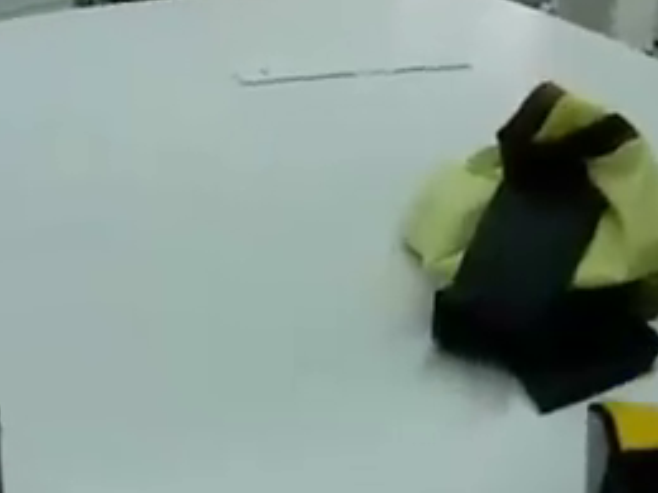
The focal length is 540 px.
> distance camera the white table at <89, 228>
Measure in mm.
318
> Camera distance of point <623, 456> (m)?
0.087
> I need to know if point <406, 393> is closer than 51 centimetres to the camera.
yes
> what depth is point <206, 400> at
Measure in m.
0.220
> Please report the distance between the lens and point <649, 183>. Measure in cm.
23.1
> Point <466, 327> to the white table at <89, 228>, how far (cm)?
23.4
